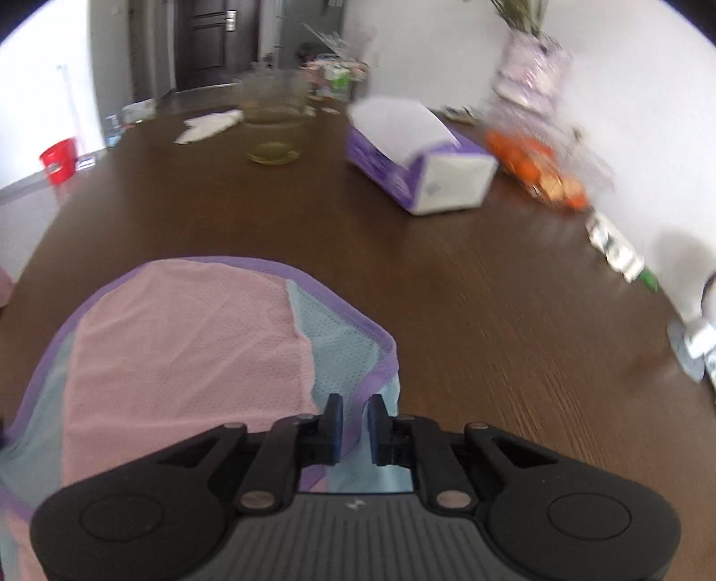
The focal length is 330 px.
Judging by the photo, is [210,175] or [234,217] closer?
[234,217]

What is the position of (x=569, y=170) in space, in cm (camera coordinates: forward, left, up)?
(40.0, -33.1, 23.8)

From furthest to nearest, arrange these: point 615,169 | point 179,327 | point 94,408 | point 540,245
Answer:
point 615,169, point 540,245, point 179,327, point 94,408

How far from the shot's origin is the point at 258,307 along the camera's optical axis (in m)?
0.226

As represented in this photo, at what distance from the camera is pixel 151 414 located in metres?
0.164

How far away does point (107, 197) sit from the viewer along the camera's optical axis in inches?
12.05

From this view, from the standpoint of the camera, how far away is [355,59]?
1.524 meters

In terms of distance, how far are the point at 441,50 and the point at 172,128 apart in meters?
0.873

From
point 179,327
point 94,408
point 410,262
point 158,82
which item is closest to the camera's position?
point 94,408

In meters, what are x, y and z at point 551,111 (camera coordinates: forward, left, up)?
(0.459, -0.371, 0.405)

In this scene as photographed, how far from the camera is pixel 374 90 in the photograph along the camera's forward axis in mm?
1340

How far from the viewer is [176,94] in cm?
262.1

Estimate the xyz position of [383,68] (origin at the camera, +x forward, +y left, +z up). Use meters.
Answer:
(1.205, -0.125, 1.177)

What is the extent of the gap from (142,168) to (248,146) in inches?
6.38

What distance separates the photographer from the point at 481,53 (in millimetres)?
628

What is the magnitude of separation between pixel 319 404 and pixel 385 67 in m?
1.577

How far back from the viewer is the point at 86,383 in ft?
0.548

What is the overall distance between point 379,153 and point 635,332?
33.4cm

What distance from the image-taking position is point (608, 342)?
0.251m

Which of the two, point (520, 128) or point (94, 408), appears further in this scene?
point (520, 128)

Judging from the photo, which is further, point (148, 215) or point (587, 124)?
point (587, 124)

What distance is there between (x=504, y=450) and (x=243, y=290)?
20.6 cm

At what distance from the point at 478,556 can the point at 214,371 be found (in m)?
0.184
